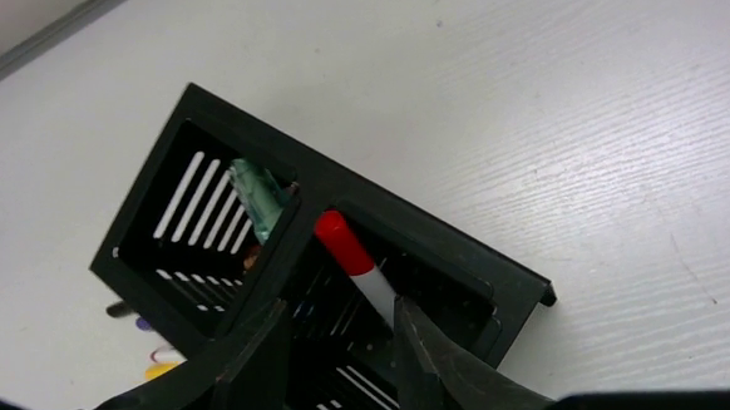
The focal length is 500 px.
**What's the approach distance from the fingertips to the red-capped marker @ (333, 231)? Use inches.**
About 1.8 in.

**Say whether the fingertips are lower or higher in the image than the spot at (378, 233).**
Lower.

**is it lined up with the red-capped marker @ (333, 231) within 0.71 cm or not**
No.

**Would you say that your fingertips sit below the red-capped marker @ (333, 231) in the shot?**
Yes.

